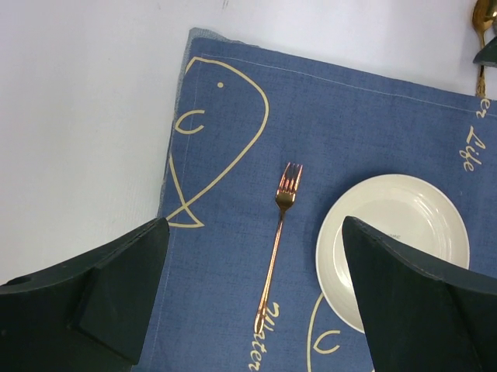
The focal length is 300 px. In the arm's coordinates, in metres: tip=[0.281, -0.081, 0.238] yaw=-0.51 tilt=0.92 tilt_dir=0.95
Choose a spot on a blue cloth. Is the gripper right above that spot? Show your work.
Blue cloth: at (273, 108)
Spot straight below the gripper: (230, 210)
Offset right in the picture ≈ 0.052 m
Offset up in the picture ≈ 0.123 m
Picture right, in the arm's axes = (cos(yaw), sin(yaw)) = (cos(-0.51), sin(-0.51)) = (0.873, -0.488)
Picture up, in the arm's axes = (-sin(yaw), cos(yaw)) = (0.488, 0.873)
Move = offset right · picture right + offset up · picture up = 0.052 · (0.873, -0.488) + 0.123 · (0.488, 0.873) = (0.105, 0.082) m
Goal = tip + move = (0.281, -0.081) + (0.105, 0.082) = (0.386, 0.001) m
Distance to move = √(0.105² + 0.082²) = 0.133 m
Lined up (within 0.02 m)? 0.133 ≥ 0.02, so no
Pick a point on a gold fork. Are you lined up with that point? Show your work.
Gold fork: at (290, 178)
Spot straight below the gripper: (230, 210)
Offset right in the picture ≈ 0.073 m
Offset up in the picture ≈ 0.039 m
Picture right, in the arm's axes = (cos(yaw), sin(yaw)) = (cos(-0.51), sin(-0.51)) = (0.873, -0.488)
Picture up, in the arm's axes = (-sin(yaw), cos(yaw)) = (0.488, 0.873)
Move = offset right · picture right + offset up · picture up = 0.073 · (0.873, -0.488) + 0.039 · (0.488, 0.873) = (0.083, -0.002) m
Goal = tip + move = (0.281, -0.081) + (0.083, -0.002) = (0.364, -0.083) m
Distance to move = √(0.083² + (-0.002)²) = 0.083 m
Lined up (within 0.02 m)? 0.083 ≥ 0.02, so no
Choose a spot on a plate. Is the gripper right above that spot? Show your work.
Plate: at (399, 204)
Spot straight below the gripper: (230, 210)
Offset right in the picture ≈ 0.213 m
Offset up in the picture ≈ 0.006 m
Picture right, in the arm's axes = (cos(yaw), sin(yaw)) = (cos(-0.51), sin(-0.51)) = (0.873, -0.488)
Picture up, in the arm's axes = (-sin(yaw), cos(yaw)) = (0.488, 0.873)
Move = offset right · picture right + offset up · picture up = 0.213 · (0.873, -0.488) + 0.006 · (0.488, 0.873) = (0.189, -0.099) m
Goal = tip + move = (0.281, -0.081) + (0.189, -0.099) = (0.470, -0.180) m
Distance to move = √(0.189² + (-0.099)²) = 0.213 m
Lined up (within 0.02 m)? 0.213 ≥ 0.02, so no
